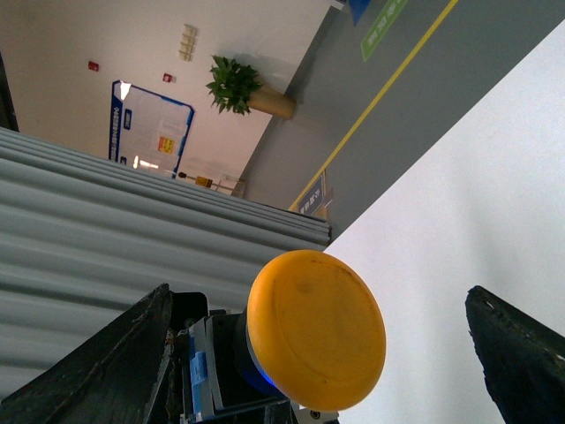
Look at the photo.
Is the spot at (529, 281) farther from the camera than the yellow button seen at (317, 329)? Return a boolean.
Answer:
True
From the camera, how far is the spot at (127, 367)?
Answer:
0.076 metres
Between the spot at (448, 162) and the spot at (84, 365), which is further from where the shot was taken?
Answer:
The spot at (448, 162)
